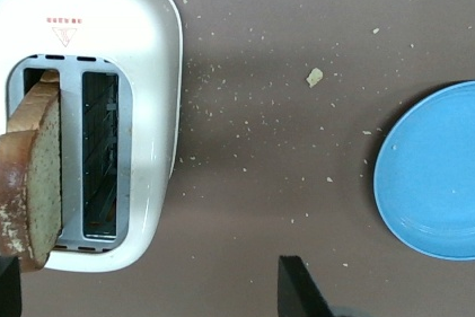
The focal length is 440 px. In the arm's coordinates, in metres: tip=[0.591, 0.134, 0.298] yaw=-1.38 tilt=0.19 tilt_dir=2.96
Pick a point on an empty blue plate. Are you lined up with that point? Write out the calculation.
Empty blue plate: at (463, 185)
Spot straight below the gripper: (189, 81)
Error right in the image ~ 0.293 m
Error up in the image ~ -0.114 m
Image right, in the arm's axes = (cos(yaw), sin(yaw)) = (cos(-1.38), sin(-1.38)) = (0.190, -0.982)
Image up, in the arm's axes = (-sin(yaw), cos(yaw)) = (0.982, 0.190)
Move = error right * image right + error up * image up = 0.293 * (0.190, -0.982) + (-0.114) * (0.982, 0.190) = (-0.056, -0.309) m
New position = tip + move = (0.591, 0.134) + (-0.056, -0.309) = (0.535, -0.175) m
Length of the move = sqrt((-0.056)**2 + (-0.309)**2) = 0.314 m
Lined up (within 0.02 m)? 0.314 >= 0.02, so no
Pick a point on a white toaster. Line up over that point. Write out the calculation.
White toaster: at (147, 50)
Spot straight below the gripper: (189, 81)
Error right in the image ~ -0.019 m
Error up in the image ~ 0.059 m
Image right, in the arm's axes = (cos(yaw), sin(yaw)) = (cos(-1.38), sin(-1.38)) = (0.190, -0.982)
Image up, in the arm's axes = (-sin(yaw), cos(yaw)) = (0.982, 0.190)
Move = error right * image right + error up * image up = -0.019 * (0.190, -0.982) + 0.059 * (0.982, 0.190) = (0.054, 0.030) m
New position = tip + move = (0.591, 0.134) + (0.054, 0.030) = (0.645, 0.164) m
Length of the move = sqrt(0.054**2 + 0.030**2) = 0.062 m
Lined up already (within 0.02 m)? 0.062 >= 0.02, so no
